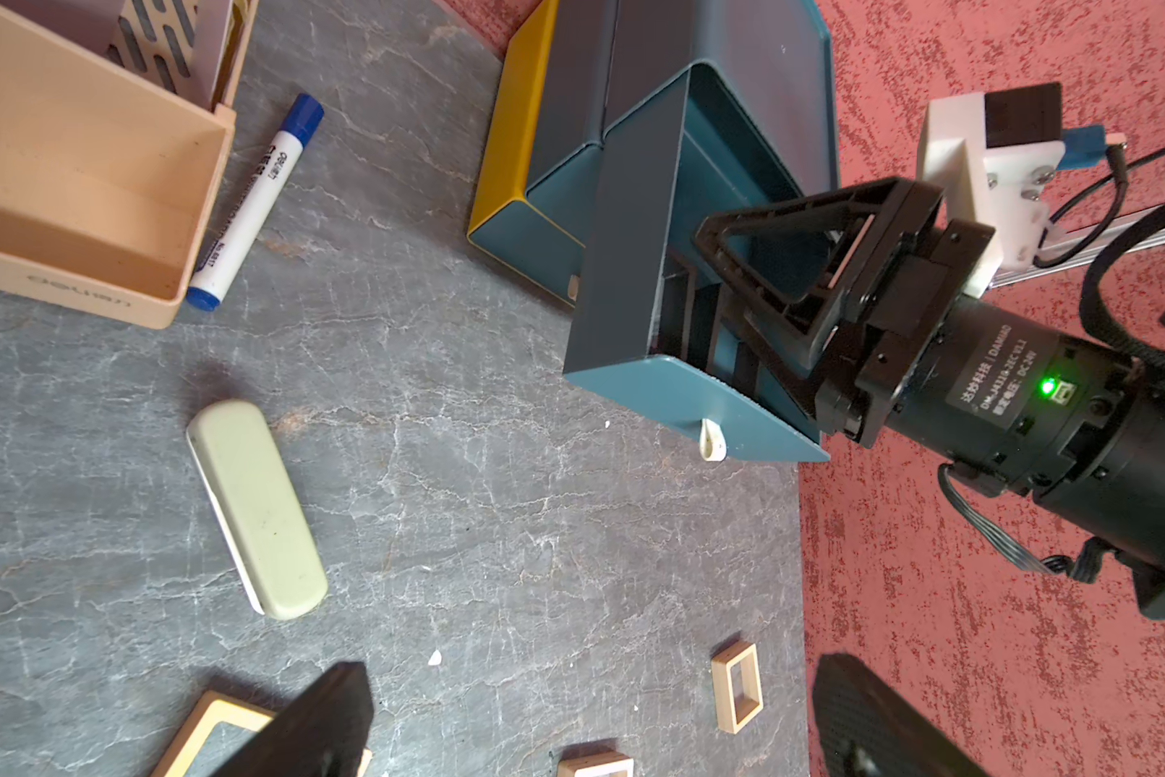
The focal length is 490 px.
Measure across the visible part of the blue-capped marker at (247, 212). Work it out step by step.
True size: about 14.5 cm
Edges: (196, 307), (311, 97)
Apparent size = sqrt((311 - 196)^2 + (307 - 97)^2) = 239 px
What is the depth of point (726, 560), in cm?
60.3
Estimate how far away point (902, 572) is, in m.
0.712
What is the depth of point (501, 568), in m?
0.372
